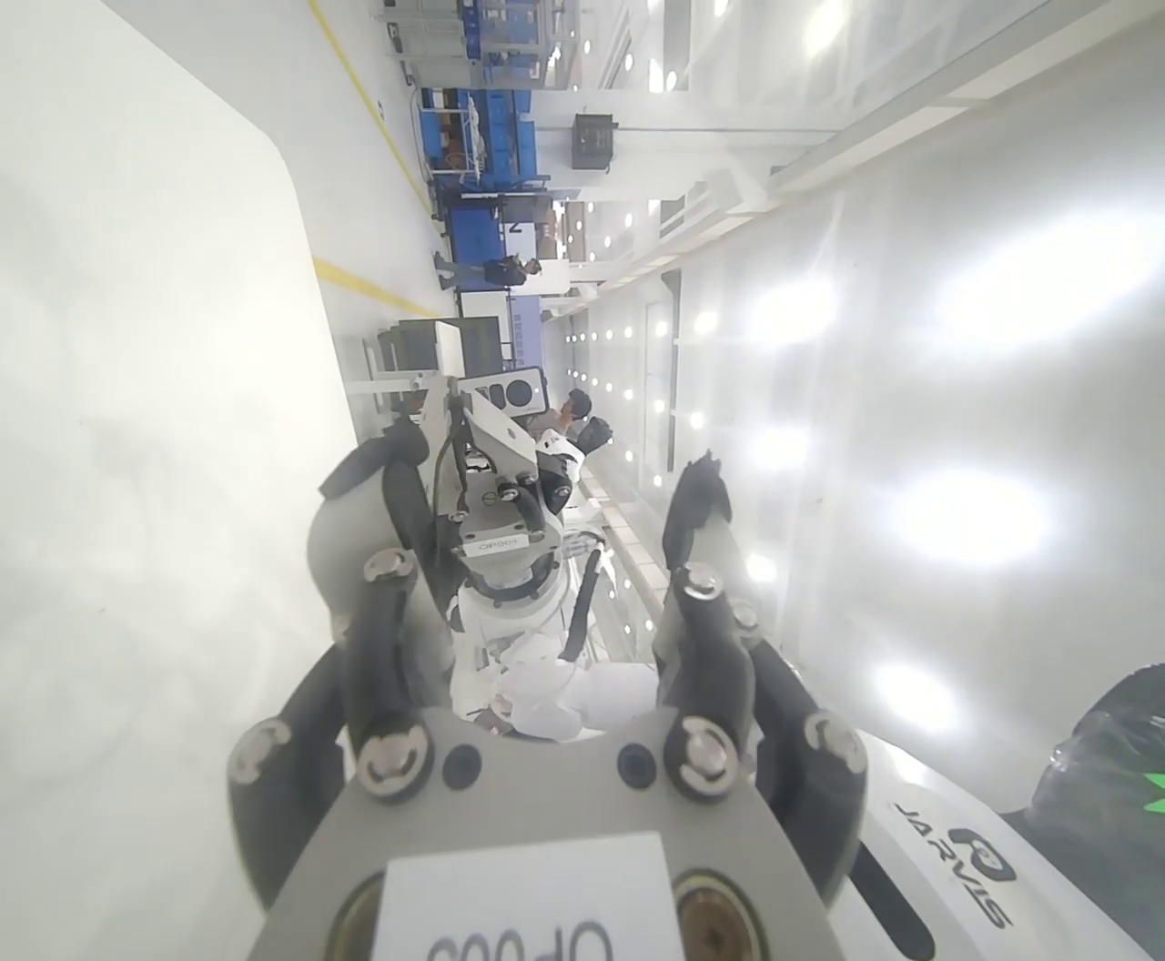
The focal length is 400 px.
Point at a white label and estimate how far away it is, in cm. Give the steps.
Pixel: (511, 541)
Edges: (464, 551), (529, 539)
Size in the image = √((529 - 464)² + (551 - 539)²) = 66 px
Physical size ≈ 3.4 cm
Distance = focal length · physical size / size in the image = 400 · 3.4 / 66 = 20.6 cm
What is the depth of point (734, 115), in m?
4.415
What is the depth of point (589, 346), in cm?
655.8
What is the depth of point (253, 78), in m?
1.672
